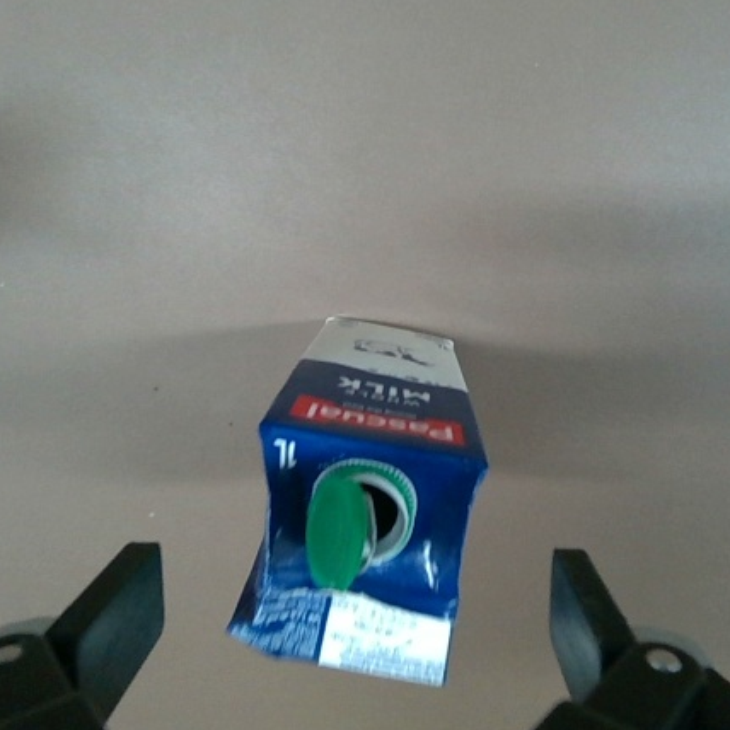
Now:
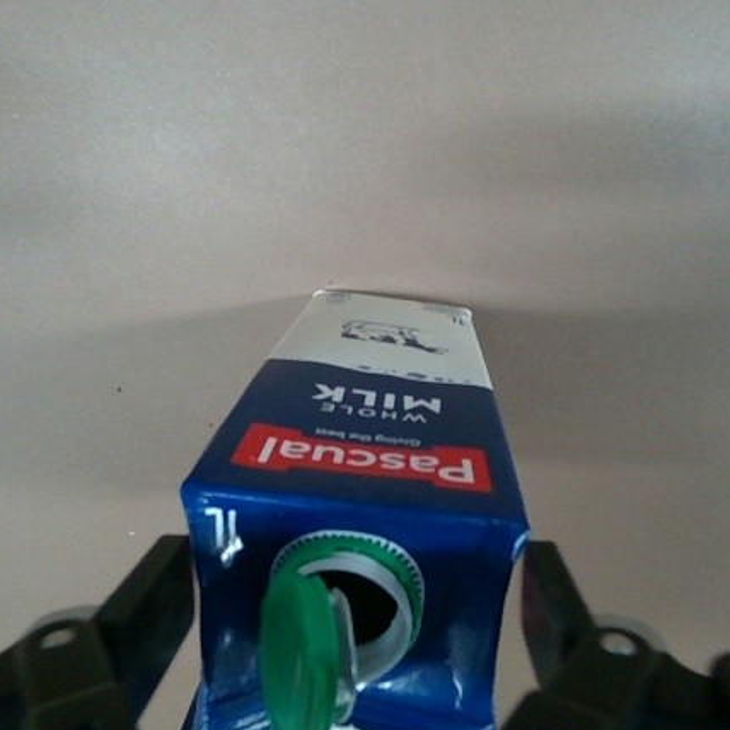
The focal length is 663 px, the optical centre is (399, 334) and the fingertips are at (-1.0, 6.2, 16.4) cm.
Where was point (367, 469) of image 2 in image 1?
[380, 428]
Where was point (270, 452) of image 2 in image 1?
[314, 412]
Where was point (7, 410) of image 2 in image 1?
[59, 400]
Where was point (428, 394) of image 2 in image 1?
[421, 390]
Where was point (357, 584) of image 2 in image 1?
[375, 492]
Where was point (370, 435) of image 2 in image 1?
[381, 409]
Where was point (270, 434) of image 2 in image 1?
[313, 401]
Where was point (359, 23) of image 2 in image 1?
[380, 110]
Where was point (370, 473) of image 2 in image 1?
[382, 430]
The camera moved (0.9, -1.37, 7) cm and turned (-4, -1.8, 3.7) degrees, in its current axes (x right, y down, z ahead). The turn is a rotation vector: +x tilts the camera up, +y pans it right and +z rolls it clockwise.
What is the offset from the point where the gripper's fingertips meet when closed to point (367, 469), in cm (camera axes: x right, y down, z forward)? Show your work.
Same point in image 1: (380, 428)
Lens distortion: small
Without the rotation = (380, 428) rotated by (4, 1.8, -3.7) degrees = (405, 382)
Shift in y = 382 - 469 = -87 px
Pixels from centre = 382 - 334 = 48 px
Depth = (focal length * move down - pixels from centre * move ahead) / shift = (663 * (-1.37) - 48 * 7) / (-87) = (-908.31 - 336) / (-87) = -1244.31 / (-87) = 14.3 cm
Right of the camera = (x - centre x) * depth / focal length = (367 - 399) * 14.3 / 663 = -0.7 cm
Down from the camera = (y - centre y) * depth / focal length = (469 - 334) * 14.3 / 663 = 2.9 cm
From the fingertips = (right, down, depth) - fingertips = (-0.7, 2.9, 14.3) - (-1.0, 6.2, 16.4) = (0.3, -3.3, -2.1) cm
Is that point where the fingertips would close? no
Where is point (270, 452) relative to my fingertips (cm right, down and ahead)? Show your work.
Same point in image 1: (314, 412)
Lens distortion: small
Without the rotation = (314, 412) rotated by (4, 1.8, -3.7) degrees = (339, 370)
Shift in y = 370 - 452 = -82 px
Pixels from centre = 370 - 334 = 36 px
Depth = (focal length * move down - pixels from centre * move ahead) / shift = (663 * (-1.37) - 36 * 7) / (-82) = (-908.31 - 252) / (-82) = -1160.31 / (-82) = 14.2 cm
Right of the camera = (x - centre x) * depth / focal length = (270 - 399) * 14.2 / 663 = -2.8 cm
Down from the camera = (y - centre y) * depth / focal length = (452 - 334) * 14.2 / 663 = 2.5 cm
From the fingertips = (right, down, depth) - fingertips = (-2.8, 2.5, 14.2) - (-1.0, 6.2, 16.4) = (-1.8, -3.7, -2.2) cm
Is that point where the fingertips would close? no
